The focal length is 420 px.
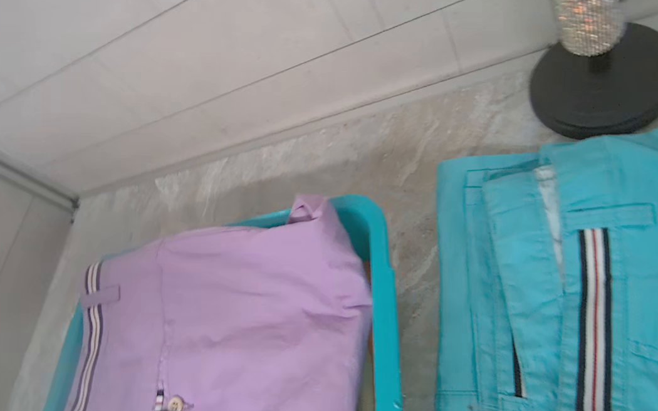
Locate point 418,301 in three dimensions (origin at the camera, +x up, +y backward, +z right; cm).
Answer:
(-8.1, -39.2, 8.2)

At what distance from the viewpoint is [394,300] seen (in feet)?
0.923

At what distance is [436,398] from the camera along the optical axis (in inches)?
13.19

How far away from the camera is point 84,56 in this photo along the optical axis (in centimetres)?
49.5

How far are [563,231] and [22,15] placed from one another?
56.8 cm

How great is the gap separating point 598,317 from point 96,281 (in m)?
0.470

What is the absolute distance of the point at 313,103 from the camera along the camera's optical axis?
0.532 meters

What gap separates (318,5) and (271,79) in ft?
0.385

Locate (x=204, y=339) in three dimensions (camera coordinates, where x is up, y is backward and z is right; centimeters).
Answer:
(-10.7, -37.6, -10.8)

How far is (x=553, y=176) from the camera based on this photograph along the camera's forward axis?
332 mm

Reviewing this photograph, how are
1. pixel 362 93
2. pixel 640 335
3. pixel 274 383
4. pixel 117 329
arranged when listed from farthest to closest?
pixel 362 93, pixel 117 329, pixel 274 383, pixel 640 335

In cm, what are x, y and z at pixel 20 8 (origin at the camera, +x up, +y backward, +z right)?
(19.9, -44.1, -33.2)

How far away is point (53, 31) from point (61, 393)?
36.5cm

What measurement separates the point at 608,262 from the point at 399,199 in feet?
0.646

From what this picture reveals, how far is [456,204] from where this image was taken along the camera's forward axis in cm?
37.9

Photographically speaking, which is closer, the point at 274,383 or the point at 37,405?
the point at 274,383

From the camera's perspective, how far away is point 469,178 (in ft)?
1.252

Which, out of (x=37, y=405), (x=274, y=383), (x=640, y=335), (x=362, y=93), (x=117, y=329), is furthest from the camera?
(x=37, y=405)

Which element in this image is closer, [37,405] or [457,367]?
[457,367]

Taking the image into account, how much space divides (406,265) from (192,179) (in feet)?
1.228

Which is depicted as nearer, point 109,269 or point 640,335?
point 640,335

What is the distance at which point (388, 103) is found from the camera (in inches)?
19.81

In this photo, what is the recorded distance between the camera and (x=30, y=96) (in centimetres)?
56.1
